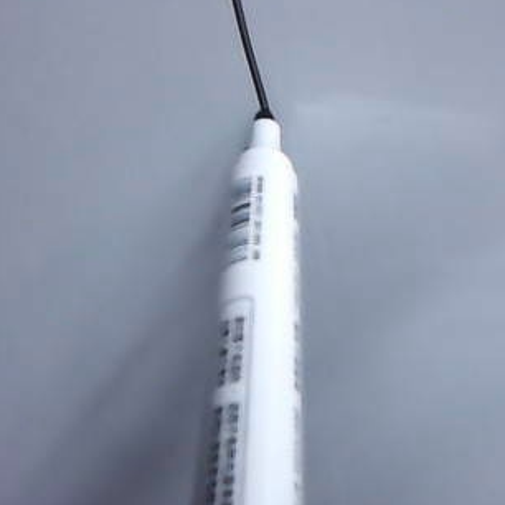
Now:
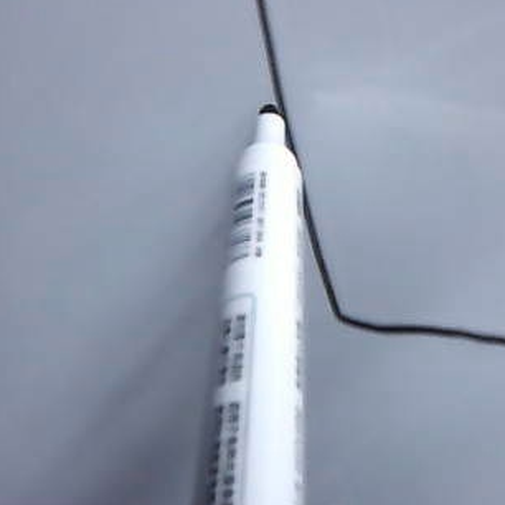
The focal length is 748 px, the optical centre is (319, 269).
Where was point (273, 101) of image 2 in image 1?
moved
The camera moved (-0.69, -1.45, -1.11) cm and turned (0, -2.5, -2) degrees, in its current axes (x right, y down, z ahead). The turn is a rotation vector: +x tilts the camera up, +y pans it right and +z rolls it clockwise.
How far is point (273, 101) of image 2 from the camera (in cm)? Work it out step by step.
Same point in image 1: it moved, so can't triangulate
Depth ≈ 16.5 cm
